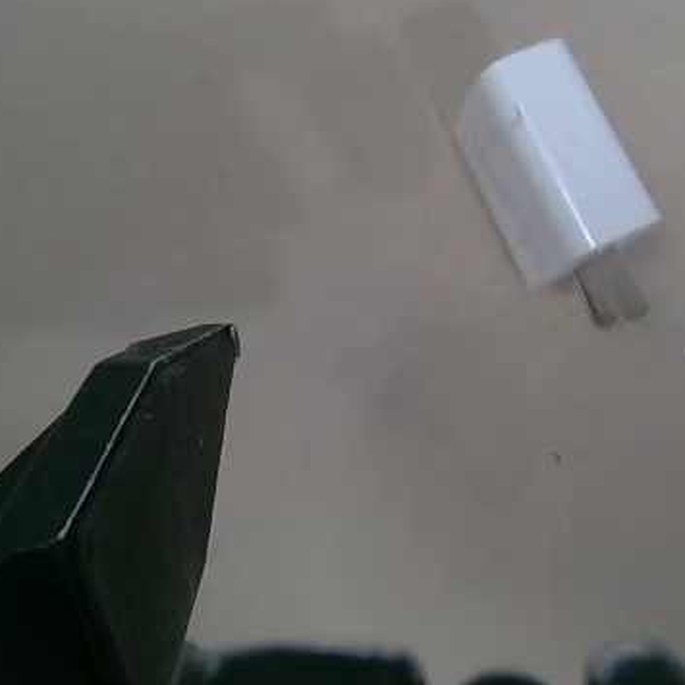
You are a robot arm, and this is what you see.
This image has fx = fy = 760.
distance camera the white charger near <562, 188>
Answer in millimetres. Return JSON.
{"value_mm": 160}

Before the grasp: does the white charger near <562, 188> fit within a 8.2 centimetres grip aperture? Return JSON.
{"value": true}

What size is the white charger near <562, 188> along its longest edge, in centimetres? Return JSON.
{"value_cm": 6.3}

